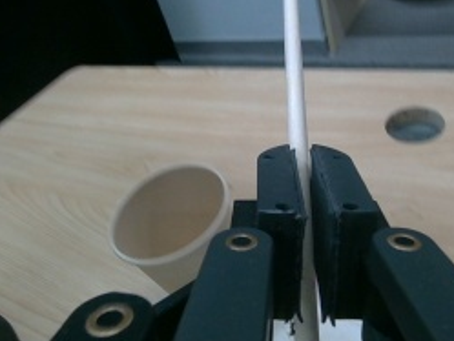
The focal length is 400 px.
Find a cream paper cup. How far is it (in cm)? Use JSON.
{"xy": [172, 214], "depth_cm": 26.8}
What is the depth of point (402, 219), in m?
0.283
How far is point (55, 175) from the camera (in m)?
0.440
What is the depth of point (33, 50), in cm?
144.5
